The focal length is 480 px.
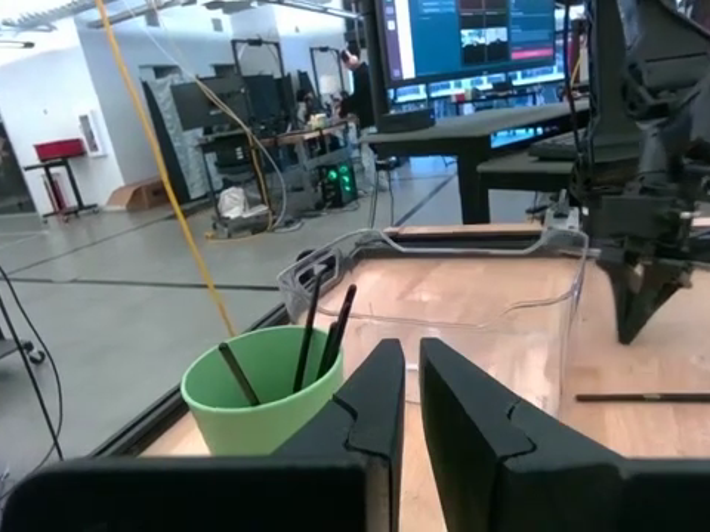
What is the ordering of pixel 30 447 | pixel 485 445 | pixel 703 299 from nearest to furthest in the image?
1. pixel 485 445
2. pixel 703 299
3. pixel 30 447

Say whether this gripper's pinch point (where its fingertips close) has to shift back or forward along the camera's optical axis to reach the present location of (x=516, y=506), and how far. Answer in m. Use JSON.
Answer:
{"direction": "back", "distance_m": 0.054}

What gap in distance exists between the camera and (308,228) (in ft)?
14.56

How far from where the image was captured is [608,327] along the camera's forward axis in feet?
1.54

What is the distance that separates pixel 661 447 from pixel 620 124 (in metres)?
0.42

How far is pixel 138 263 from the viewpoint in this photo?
420.6 cm

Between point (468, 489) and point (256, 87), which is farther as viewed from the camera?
point (256, 87)

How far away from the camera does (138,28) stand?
5308 mm

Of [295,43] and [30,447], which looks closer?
[30,447]

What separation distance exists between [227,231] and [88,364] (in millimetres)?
2288

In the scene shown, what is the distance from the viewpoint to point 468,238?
0.77 metres

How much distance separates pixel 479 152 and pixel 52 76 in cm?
629.5

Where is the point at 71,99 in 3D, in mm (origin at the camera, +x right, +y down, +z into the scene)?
(-3389, -1992, 5753)

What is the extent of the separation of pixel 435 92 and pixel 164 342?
6.729 feet

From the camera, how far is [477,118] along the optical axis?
4.451 ft

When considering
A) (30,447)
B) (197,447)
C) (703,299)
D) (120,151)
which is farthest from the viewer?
(120,151)

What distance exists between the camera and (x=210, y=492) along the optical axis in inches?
1.40

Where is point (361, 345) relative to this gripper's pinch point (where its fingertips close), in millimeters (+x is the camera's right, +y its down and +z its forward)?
(-4, 64, 402)

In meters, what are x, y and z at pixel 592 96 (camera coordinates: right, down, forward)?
(0.299, -0.213, 0.597)

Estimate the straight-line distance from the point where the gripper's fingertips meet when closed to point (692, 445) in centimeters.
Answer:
31.1

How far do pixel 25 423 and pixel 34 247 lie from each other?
12.211 feet

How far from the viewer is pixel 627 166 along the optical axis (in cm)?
59.2

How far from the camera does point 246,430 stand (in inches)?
8.78

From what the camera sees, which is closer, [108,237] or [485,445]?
[485,445]

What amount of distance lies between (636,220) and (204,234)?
4.74 meters

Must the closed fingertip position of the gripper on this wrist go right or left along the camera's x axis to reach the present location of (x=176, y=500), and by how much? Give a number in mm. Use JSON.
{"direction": "left", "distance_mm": 25}

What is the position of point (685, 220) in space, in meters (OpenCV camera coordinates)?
(0.279, -0.038, 0.397)
